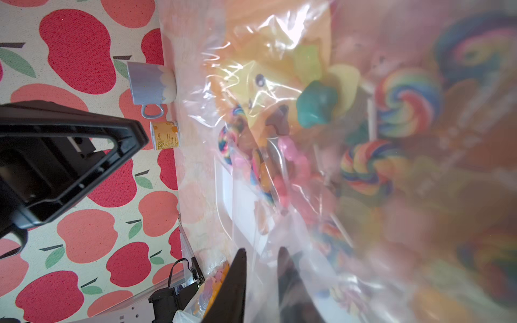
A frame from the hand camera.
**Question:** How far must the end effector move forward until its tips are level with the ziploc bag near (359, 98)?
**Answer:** Approx. 33 mm.

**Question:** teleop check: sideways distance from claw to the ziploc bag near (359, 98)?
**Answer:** Roughly 51 mm to the right for the ziploc bag near (359, 98).

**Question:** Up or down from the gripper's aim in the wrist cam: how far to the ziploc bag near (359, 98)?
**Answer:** 71 mm up in the wrist view.

